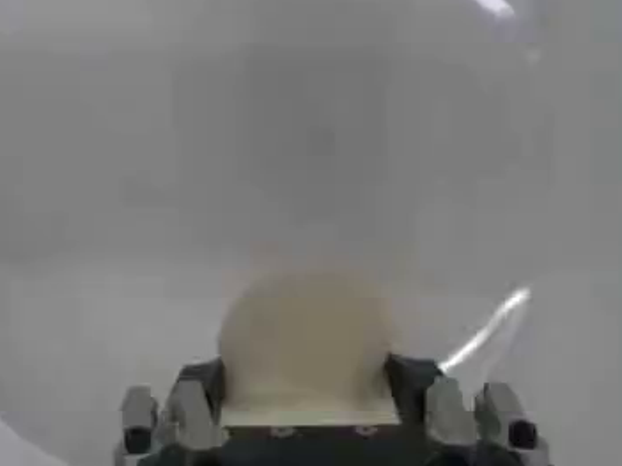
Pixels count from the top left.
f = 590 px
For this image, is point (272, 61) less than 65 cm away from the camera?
yes
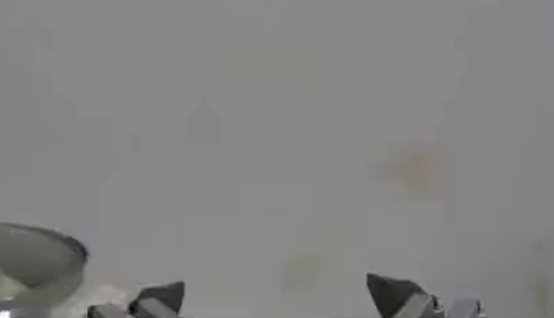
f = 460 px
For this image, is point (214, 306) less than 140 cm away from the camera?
yes
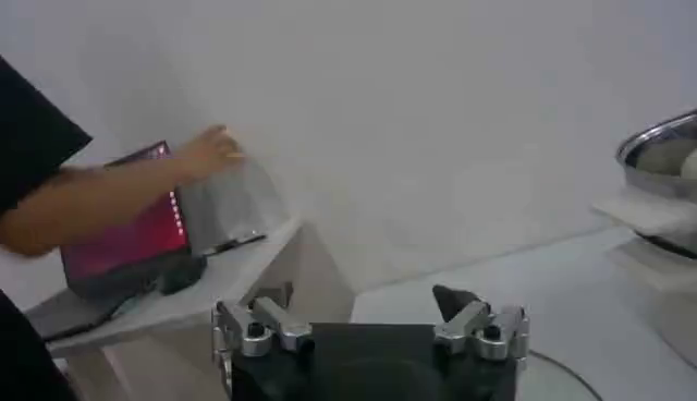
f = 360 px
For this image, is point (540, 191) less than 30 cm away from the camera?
no
